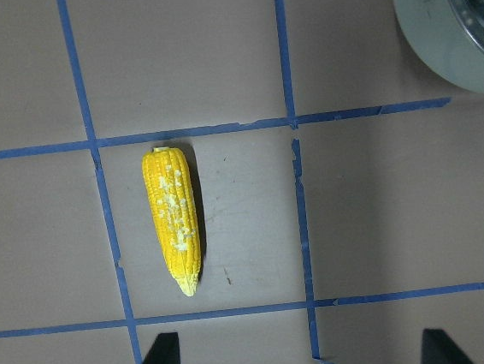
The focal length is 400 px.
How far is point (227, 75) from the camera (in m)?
0.451
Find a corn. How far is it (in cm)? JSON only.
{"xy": [166, 175], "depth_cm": 43.1}
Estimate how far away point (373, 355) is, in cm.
53.5
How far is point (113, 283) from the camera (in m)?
0.513
